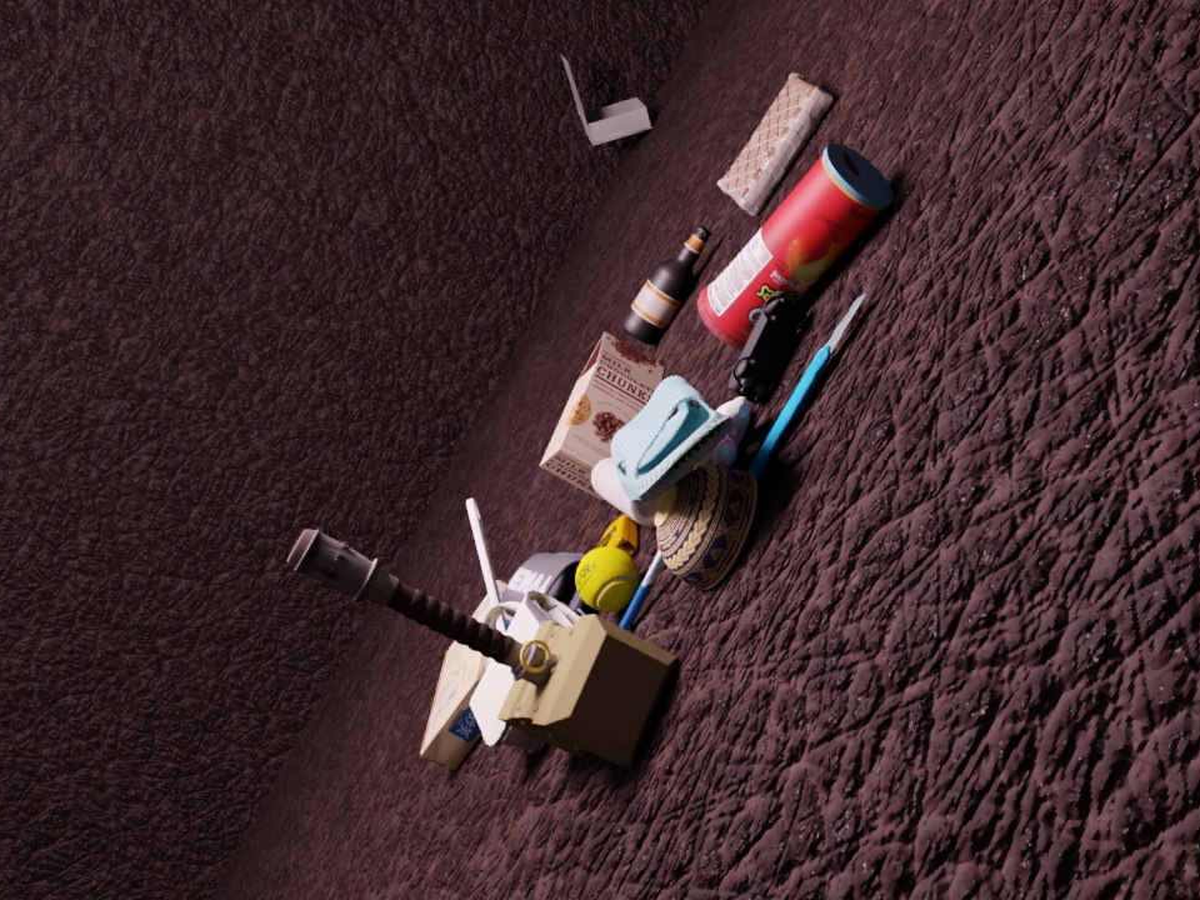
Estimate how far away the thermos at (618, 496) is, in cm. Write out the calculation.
Opposite edges: (592, 467), (659, 523)
Physical size across the line of sight ≈ 9.8 cm
Size in the image = √((659 − 592)² + (523 − 467)²) = 87 px
Focal length ≈ 1150 px
Distance from the camera = focal length × physical size ÷ size in the image = 1150 × 9.8 ÷ 87 = 129.5 cm
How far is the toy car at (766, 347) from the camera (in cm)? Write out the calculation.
Opposite edges: (784, 292), (750, 401)
Physical size across the line of sight ≈ 11.2 cm
Size in the image = √((784 − 750)² + (401 − 292)²) = 114 px
Distance from the camera = focal length × physical size ÷ size in the image = 1150 × 11.2 ÷ 114 = 113.0 cm
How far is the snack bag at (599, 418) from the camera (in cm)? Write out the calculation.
Opposite edges: (638, 344), (564, 481)
Physical size across the line of sight ≈ 20.3 cm
Size in the image = √((638 − 564)² + (481 − 344)²) = 156 px
Distance from the camera = focal length × physical size ÷ size in the image = 1150 × 20.3 ÷ 156 = 149.6 cm
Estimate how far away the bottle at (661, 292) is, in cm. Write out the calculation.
Opposite edges: (705, 227), (634, 337)
Physical size across the line of sight ≈ 18.8 cm
Size in the image = √((705 − 634)² + (337 − 227)²) = 131 px
Distance from the camera = focal length × physical size ÷ size in the image = 1150 × 18.8 ÷ 131 = 165.0 cm
